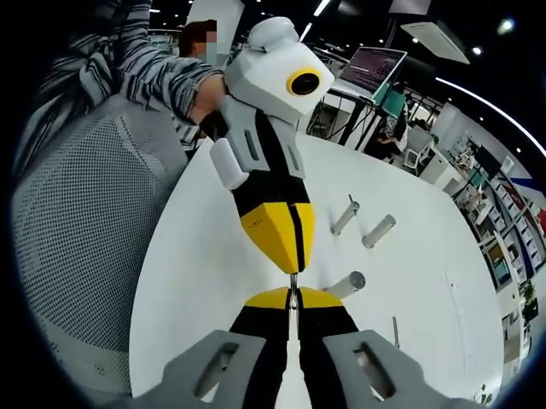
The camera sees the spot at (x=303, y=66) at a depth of 10 centimetres.
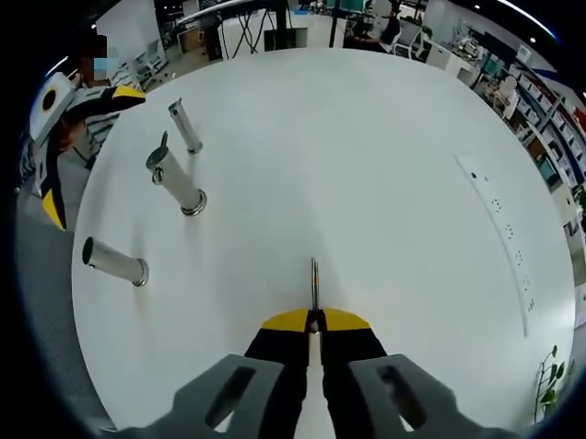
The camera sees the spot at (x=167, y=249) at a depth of 14 centimetres.
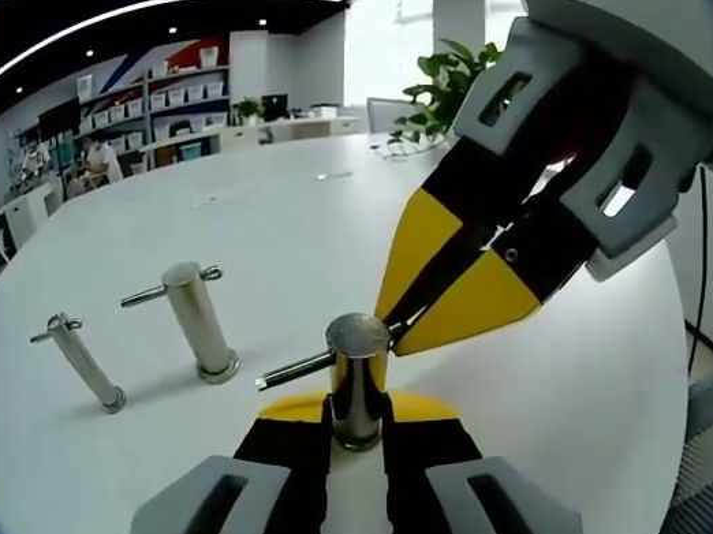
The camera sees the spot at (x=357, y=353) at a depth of 8 centimetres.
